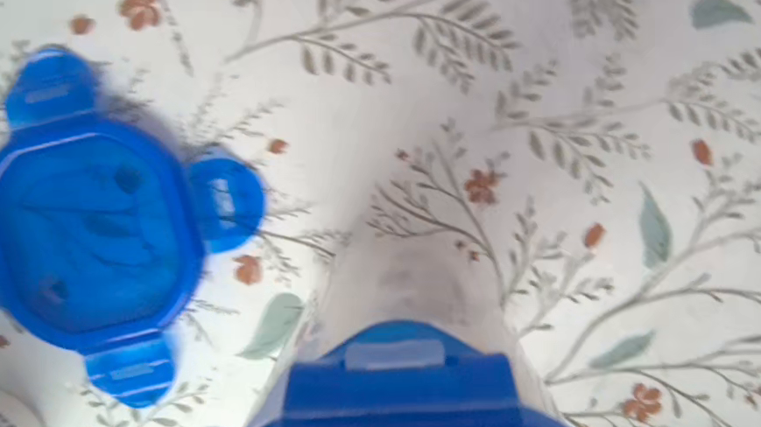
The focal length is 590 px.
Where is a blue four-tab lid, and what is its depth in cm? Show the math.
Pixel: (87, 241)
Opposite edges: (31, 332), (152, 138)
Apparent span = √((152 − 31)² + (332 − 138)²) = 229 px
Actual span ≈ 8.8 cm
Depth = focal length × actual span ÷ apparent span = 590 × 8.8 ÷ 229 = 22.7 cm
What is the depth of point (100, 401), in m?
0.243
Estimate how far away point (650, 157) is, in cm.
22.8
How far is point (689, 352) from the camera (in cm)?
23.8
